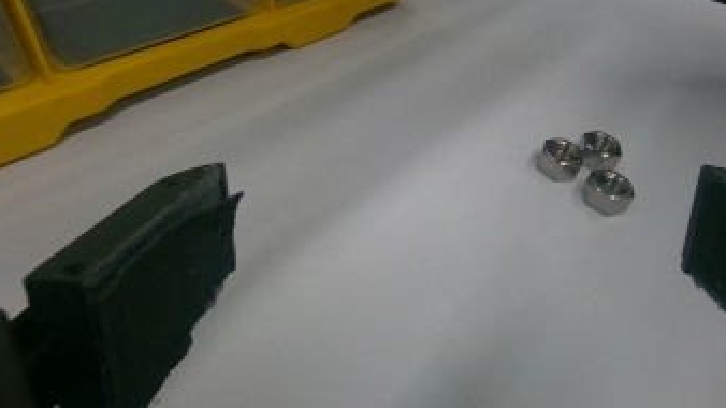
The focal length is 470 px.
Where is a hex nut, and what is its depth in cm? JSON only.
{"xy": [602, 149], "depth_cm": 24.8}
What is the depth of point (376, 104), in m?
0.273
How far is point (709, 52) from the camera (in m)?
0.402
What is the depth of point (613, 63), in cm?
36.0
